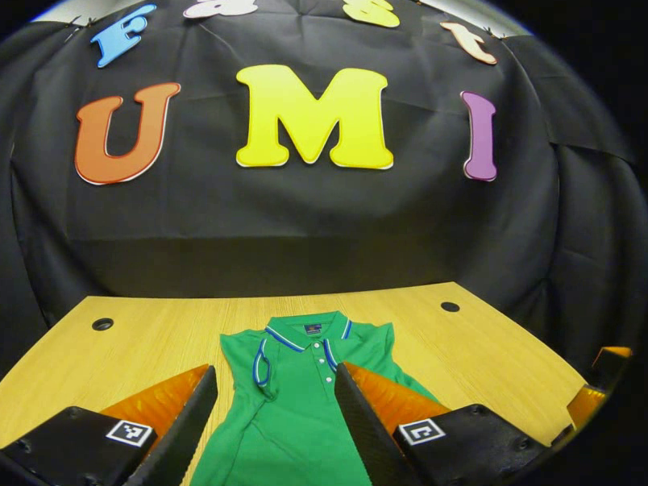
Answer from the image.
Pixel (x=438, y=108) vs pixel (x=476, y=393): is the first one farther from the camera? yes
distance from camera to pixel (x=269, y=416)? around 9.4 in
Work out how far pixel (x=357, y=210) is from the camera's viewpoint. around 21.6 in
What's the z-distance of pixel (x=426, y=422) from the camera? around 2.7 in
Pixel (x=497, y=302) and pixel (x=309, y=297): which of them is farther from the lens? pixel (x=497, y=302)
